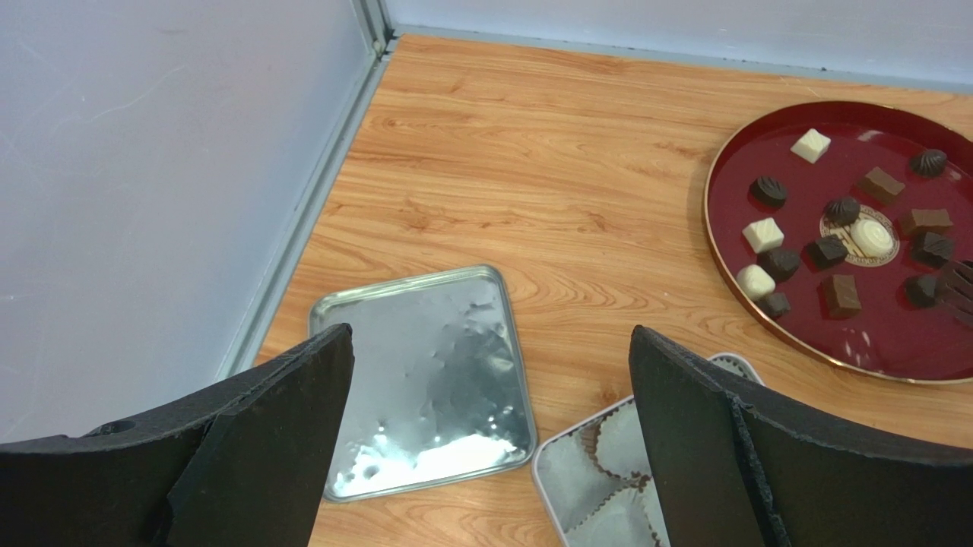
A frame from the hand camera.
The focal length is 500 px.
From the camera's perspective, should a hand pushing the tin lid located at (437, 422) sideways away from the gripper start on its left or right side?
right
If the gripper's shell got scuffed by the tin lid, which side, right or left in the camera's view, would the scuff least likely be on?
right
